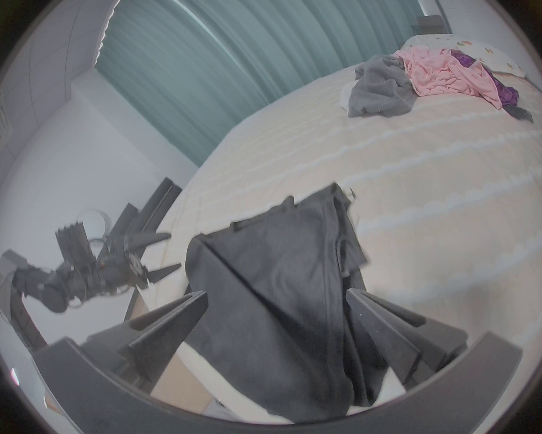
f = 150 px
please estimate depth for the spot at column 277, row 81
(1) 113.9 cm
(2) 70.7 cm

1

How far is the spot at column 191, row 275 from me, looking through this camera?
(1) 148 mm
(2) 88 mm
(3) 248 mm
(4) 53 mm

3

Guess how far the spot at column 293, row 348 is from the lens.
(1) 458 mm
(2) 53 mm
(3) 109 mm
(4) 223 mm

3

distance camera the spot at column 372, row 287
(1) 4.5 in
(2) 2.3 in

1

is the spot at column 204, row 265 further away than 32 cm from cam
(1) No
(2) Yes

1

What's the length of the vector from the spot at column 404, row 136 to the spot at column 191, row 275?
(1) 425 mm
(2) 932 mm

1

